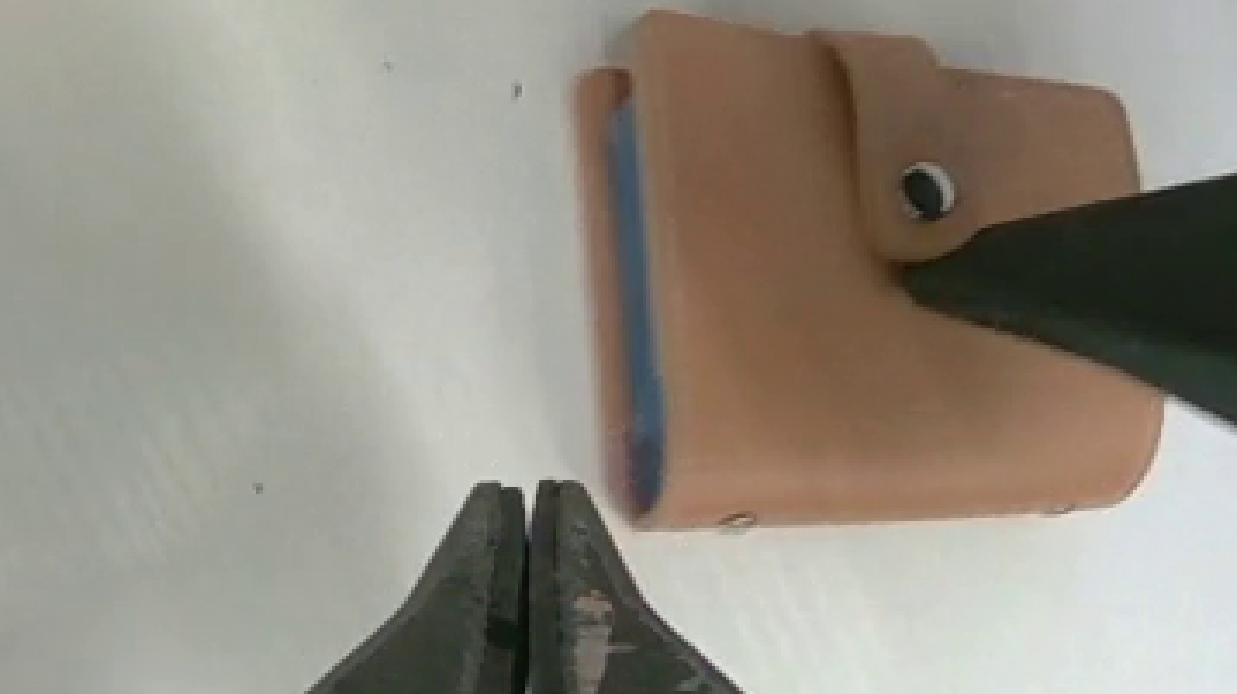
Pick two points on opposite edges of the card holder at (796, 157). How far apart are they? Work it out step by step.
Physical size ≈ 7.8 cm
Edge pixels: (859, 37), (881, 520)
Apparent size = sqrt((881 - 859)^2 + (520 - 37)^2) = 484 px
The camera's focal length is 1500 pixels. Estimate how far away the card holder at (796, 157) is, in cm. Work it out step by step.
Depth = focal length * physical size / apparent size = 1500 * 7.8 / 484 = 24.2 cm
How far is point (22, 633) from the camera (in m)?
0.181
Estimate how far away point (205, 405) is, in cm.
19.8
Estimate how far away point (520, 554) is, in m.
0.120
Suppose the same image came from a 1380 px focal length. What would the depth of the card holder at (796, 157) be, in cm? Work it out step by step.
Depth = focal length * physical size / apparent size = 1380 * 7.8 / 484 = 22.2 cm
